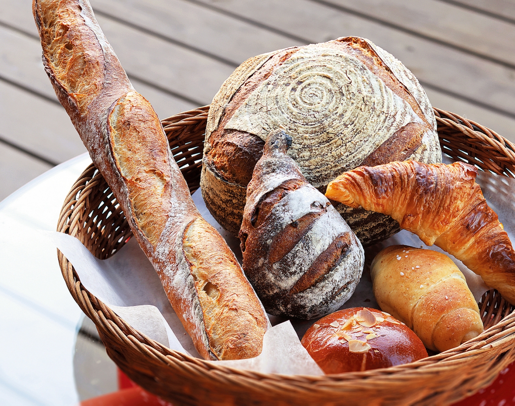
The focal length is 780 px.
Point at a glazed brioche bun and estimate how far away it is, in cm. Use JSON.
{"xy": [361, 341], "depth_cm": 57.8}
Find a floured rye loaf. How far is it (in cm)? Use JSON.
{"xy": [320, 123], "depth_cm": 66.7}
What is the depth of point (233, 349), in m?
0.581
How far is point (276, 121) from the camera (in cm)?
67.2
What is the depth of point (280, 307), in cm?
64.7
